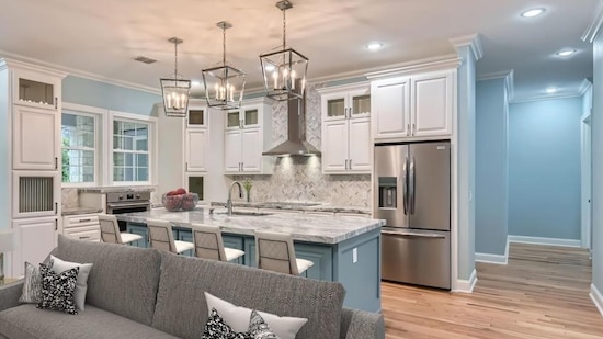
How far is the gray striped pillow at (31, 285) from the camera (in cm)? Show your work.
Endpoints: (34, 264), (28, 303)
Actual size: about 28.7 cm
Size in pixels = sqrt((34 - 28)^2 + (303 - 264)^2) = 39 px
Focal length: about 390 px
Distance = focal length * actual size / size in pixels = 390 * 28.7 / 39 = 287.0 cm
